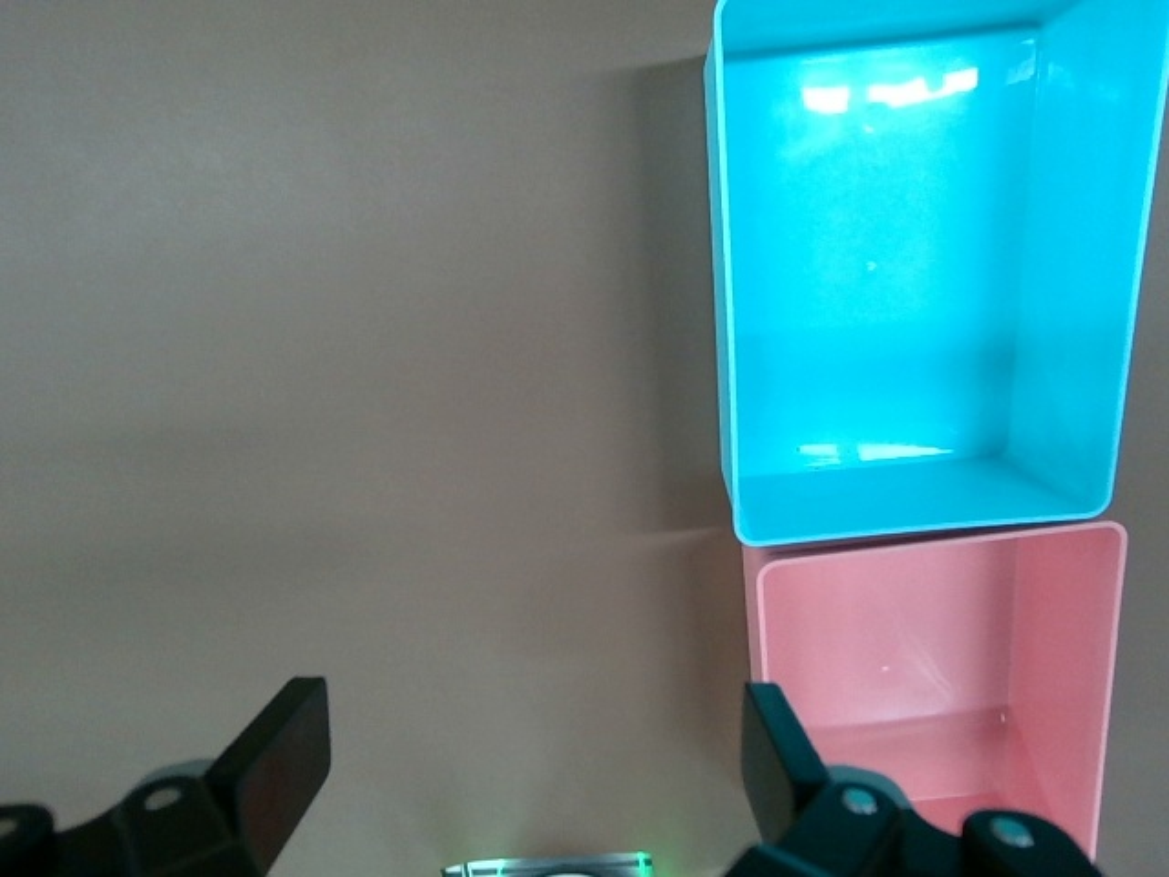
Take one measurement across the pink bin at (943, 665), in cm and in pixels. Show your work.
Actual span: about 24.8 cm
Edge pixels: (752, 653), (1110, 689)
Span in the image = sqrt((1110 - 752)^2 + (689 - 653)^2) = 360 px
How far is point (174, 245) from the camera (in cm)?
49.0
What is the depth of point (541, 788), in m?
0.618
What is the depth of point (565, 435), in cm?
52.9
